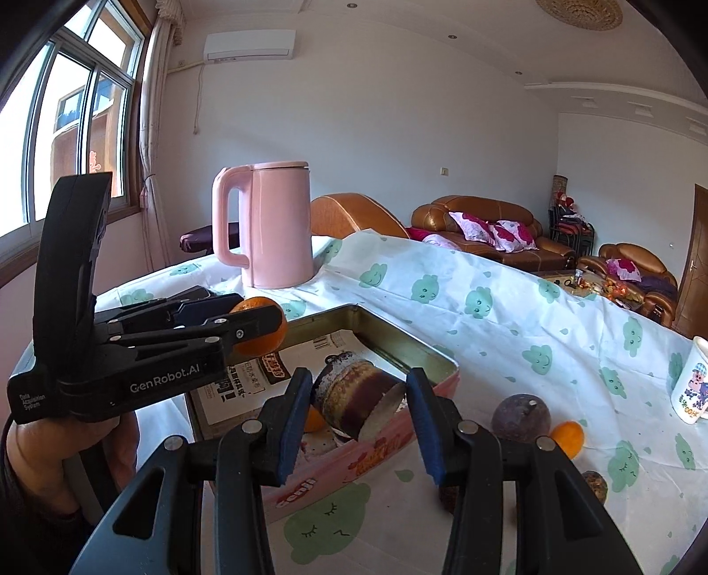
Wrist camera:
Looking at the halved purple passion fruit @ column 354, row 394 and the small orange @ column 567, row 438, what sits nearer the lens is the halved purple passion fruit.
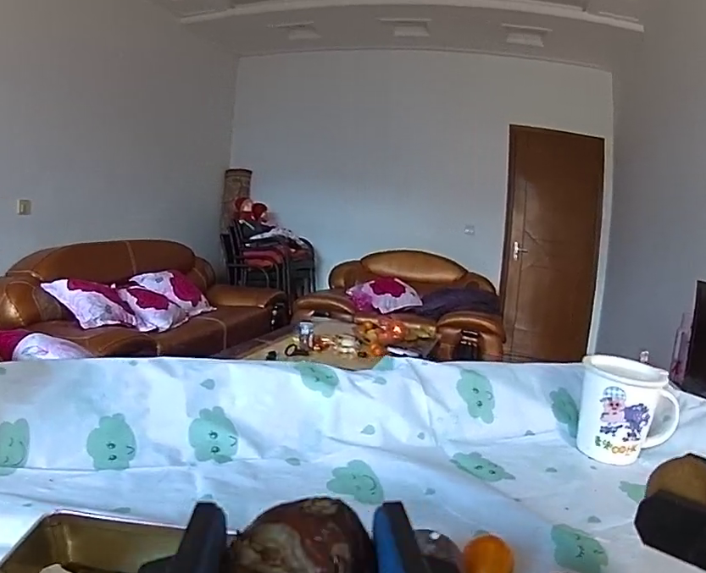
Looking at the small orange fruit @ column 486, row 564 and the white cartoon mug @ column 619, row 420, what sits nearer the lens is the small orange fruit.
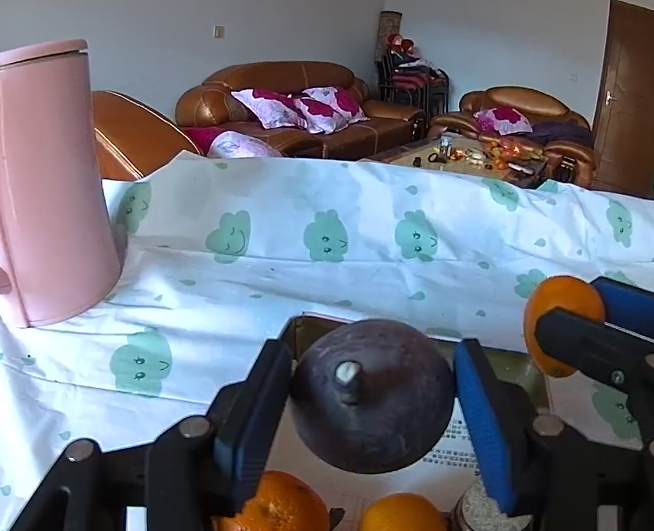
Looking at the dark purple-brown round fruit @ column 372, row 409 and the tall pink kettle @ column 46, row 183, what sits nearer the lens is the dark purple-brown round fruit.
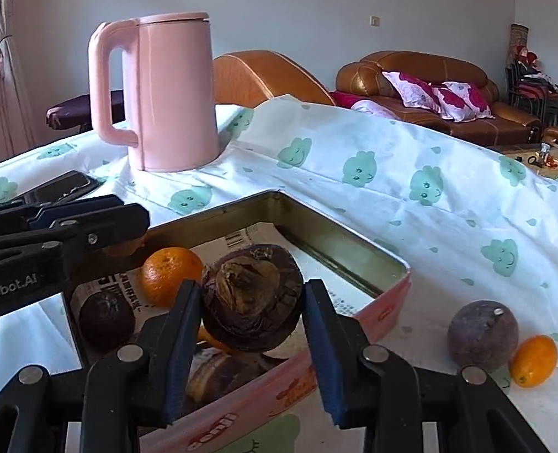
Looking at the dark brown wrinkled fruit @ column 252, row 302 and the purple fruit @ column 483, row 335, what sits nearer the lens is the dark brown wrinkled fruit.
